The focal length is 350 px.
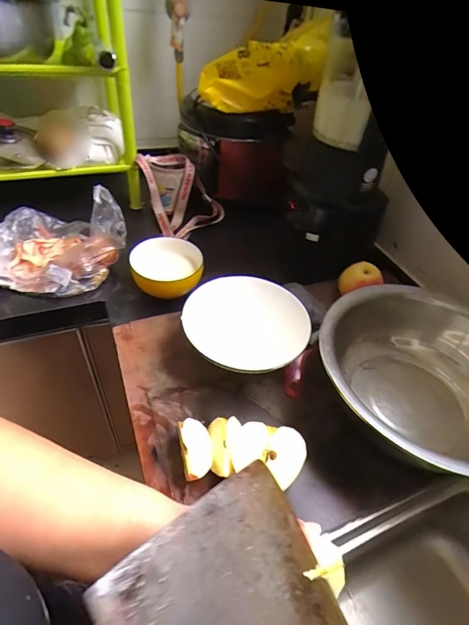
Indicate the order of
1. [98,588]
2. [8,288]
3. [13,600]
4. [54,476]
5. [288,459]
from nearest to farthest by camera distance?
[98,588], [13,600], [54,476], [288,459], [8,288]

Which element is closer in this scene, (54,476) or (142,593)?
(142,593)

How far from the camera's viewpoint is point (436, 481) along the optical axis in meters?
0.46

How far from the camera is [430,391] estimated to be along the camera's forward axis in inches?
21.60

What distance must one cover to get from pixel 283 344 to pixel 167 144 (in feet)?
2.90

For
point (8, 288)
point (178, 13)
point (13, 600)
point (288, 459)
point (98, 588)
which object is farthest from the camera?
point (178, 13)

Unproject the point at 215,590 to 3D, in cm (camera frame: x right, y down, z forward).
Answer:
(-0.9, 13.8, 17.5)

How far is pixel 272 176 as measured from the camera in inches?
38.69

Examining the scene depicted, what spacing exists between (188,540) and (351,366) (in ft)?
1.47

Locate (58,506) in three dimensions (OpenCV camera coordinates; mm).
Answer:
(-115, 126, 231)

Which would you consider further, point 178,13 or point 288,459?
point 178,13

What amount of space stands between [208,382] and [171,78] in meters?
1.01

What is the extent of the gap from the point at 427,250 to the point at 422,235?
42 mm

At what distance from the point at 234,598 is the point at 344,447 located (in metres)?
0.34

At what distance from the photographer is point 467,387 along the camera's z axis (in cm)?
49.4

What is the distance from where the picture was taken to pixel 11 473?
240 millimetres

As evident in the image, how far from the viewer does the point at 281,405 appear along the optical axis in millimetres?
521

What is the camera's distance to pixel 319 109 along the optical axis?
59.7 cm

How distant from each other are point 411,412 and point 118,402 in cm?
63.9

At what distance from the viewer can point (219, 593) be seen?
0.576 feet

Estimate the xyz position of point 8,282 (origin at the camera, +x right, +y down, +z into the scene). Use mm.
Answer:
(-420, -57, 658)

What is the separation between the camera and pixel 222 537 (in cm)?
18.9

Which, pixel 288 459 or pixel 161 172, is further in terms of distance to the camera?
pixel 161 172
